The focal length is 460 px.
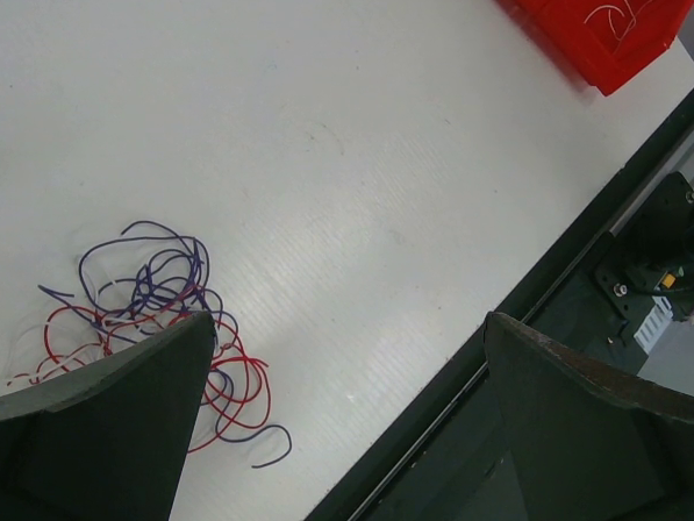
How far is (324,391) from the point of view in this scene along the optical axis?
14.61 inches

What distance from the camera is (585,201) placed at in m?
0.494

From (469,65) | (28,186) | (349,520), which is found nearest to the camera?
(28,186)

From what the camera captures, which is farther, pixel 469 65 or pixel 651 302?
pixel 651 302

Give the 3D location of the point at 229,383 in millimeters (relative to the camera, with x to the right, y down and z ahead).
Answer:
(-90, 94, 347)

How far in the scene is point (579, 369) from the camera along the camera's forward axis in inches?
3.66

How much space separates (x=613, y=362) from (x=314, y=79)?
41.2 cm

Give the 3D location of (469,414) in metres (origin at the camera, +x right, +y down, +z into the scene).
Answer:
(0.111, 0.140, 0.409)

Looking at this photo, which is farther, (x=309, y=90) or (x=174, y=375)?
(x=309, y=90)

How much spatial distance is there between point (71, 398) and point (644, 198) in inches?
23.68

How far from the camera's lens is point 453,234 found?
433 millimetres

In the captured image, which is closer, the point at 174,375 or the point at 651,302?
the point at 174,375

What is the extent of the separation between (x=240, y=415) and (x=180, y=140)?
220 millimetres

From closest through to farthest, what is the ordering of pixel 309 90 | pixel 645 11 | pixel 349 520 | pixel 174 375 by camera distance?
1. pixel 174 375
2. pixel 349 520
3. pixel 309 90
4. pixel 645 11

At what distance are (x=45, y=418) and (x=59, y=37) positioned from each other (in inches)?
14.73

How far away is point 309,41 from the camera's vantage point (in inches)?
16.18

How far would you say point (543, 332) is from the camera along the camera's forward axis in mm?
448

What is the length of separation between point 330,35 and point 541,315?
336 millimetres

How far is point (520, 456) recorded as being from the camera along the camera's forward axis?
0.383ft

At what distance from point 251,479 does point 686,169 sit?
0.605 m

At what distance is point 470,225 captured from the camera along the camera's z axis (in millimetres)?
440

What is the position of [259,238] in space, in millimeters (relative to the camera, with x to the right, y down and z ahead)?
(-71, -17, 371)

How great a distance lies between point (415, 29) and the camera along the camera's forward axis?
1.480 ft
